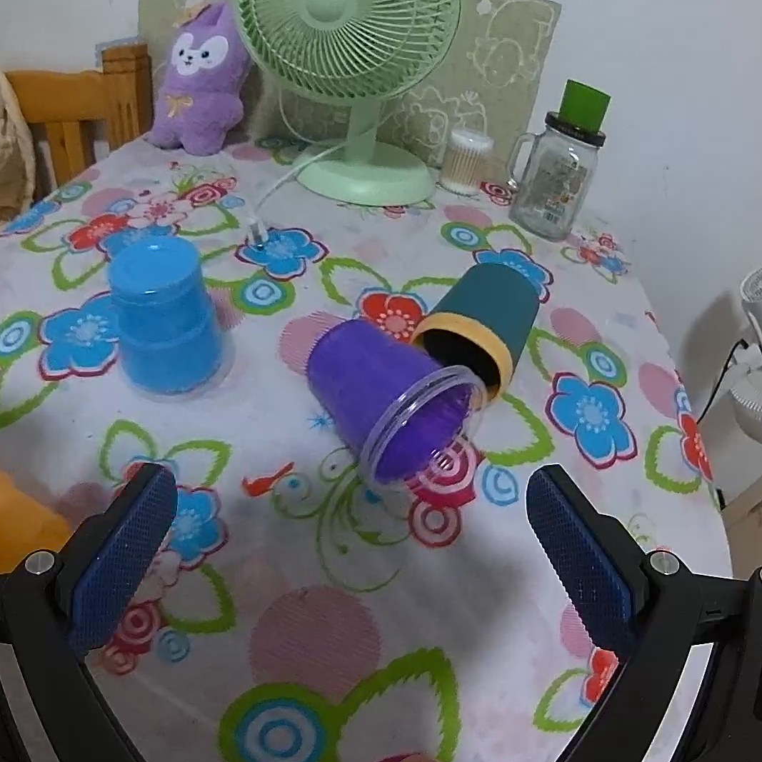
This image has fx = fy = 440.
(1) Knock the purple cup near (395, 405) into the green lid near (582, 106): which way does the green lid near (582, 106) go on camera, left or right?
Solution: right
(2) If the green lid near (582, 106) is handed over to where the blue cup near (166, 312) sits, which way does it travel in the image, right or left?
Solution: left
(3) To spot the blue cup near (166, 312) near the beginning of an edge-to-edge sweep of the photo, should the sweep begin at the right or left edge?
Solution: left
